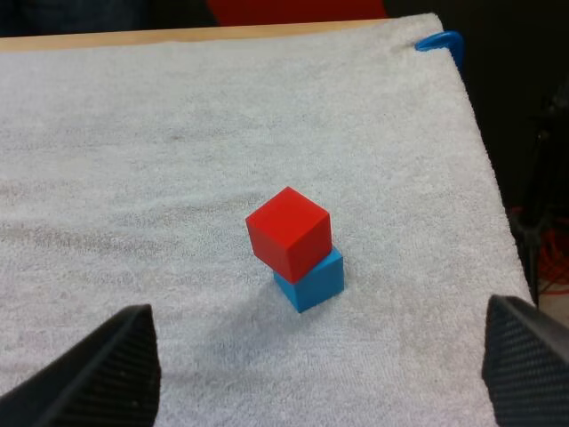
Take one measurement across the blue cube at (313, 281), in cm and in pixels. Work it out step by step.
Actual size ~ 4.4 cm
Edges: (284, 293), (343, 270)
Size in the image = sqrt((343 - 284)**2 + (293 - 270)**2) = 63 px
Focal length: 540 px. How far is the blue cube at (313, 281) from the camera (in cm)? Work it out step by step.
Depth = focal length * actual size / size in the image = 540 * 4.4 / 63 = 37.7 cm
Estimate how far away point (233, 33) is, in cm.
67.5
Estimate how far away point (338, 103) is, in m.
0.55
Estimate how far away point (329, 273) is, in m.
0.36
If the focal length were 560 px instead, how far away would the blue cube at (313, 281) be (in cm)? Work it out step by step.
Depth = focal length * actual size / size in the image = 560 * 4.4 / 63 = 39.1 cm
